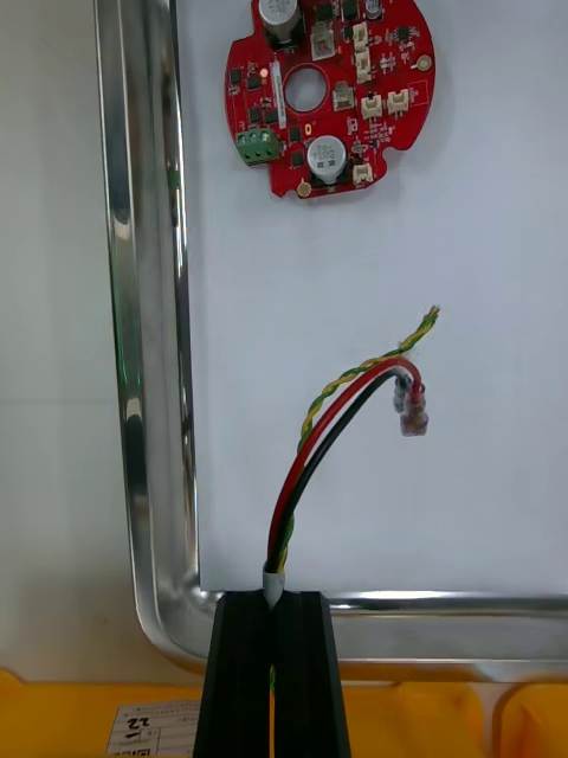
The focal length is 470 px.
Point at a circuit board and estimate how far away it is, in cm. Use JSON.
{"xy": [331, 89], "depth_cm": 19.9}
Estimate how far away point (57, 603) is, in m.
0.256
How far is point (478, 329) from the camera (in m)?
0.219
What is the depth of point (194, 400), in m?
0.233
